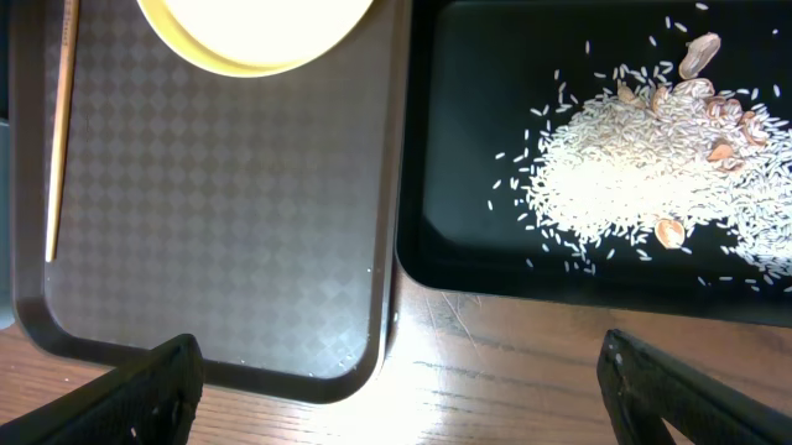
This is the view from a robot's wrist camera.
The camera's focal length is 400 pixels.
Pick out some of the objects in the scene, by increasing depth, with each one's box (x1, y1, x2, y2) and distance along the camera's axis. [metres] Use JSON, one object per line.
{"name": "black tray", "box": [397, 0, 792, 326], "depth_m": 0.253}
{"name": "yellow bowl", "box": [137, 0, 372, 78], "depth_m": 0.275}
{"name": "black tray", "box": [11, 0, 407, 403], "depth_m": 0.287}
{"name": "wooden chopstick", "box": [46, 0, 79, 262], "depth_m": 0.302}

